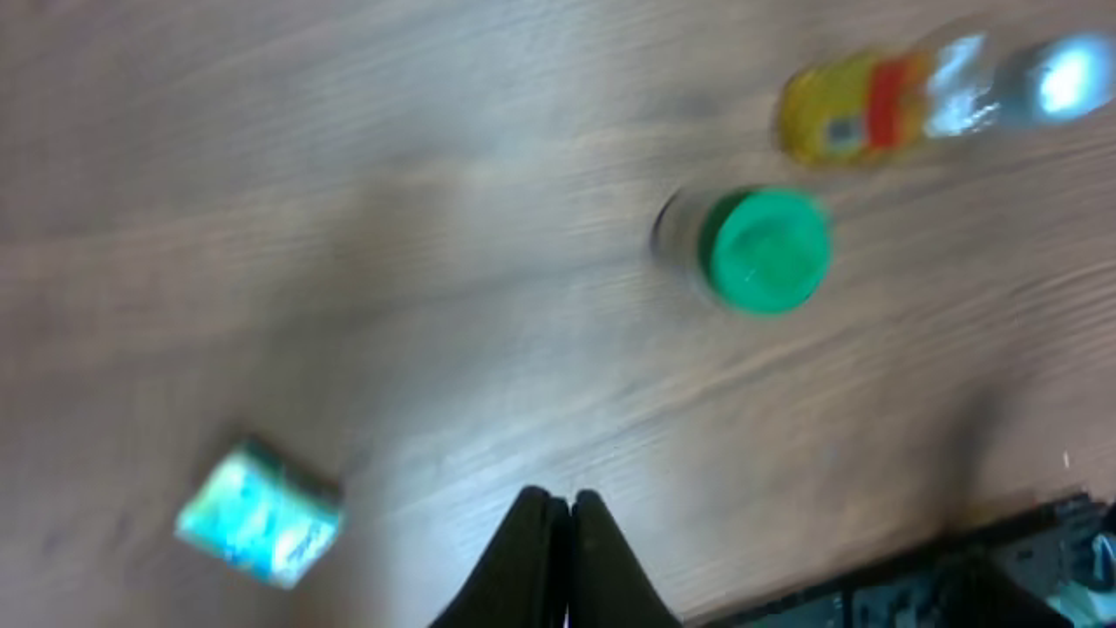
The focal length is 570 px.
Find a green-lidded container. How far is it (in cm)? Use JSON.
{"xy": [741, 236], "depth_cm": 28.6}
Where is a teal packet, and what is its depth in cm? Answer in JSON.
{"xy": [262, 517], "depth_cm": 32.3}
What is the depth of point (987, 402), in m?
0.450
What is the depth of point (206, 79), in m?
0.294
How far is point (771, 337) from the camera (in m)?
0.396
